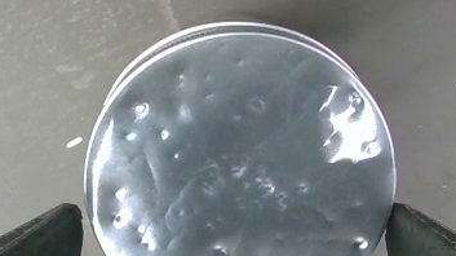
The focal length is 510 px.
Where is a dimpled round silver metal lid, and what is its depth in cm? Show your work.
Pixel: (242, 173)
Endpoints: (85, 174), (394, 174)
Size in the image = 394 - 85 = 309 px
Actual size ≈ 8.3 cm
Depth = focal length * actual size / size in the image = 510 * 8.3 / 309 = 13.7 cm
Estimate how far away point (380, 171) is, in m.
0.136
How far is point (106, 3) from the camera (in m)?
0.221
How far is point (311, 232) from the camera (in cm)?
13.9
